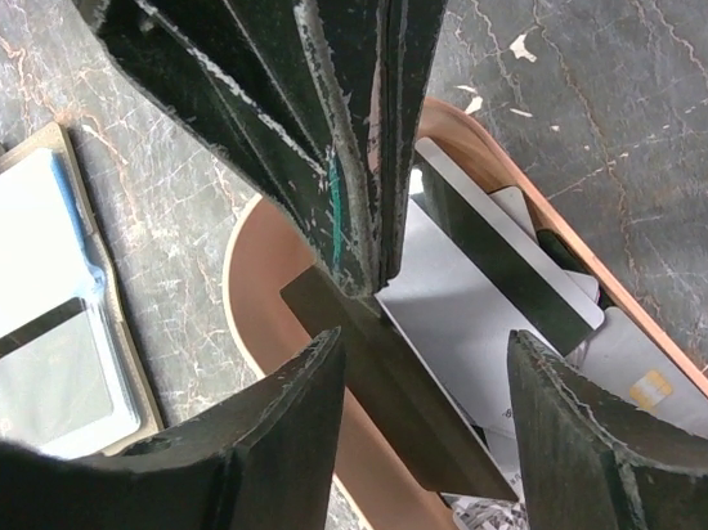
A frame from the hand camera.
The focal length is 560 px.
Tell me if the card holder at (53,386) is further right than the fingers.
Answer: no
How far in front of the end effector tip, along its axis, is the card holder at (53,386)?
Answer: 0.034 meters or so.
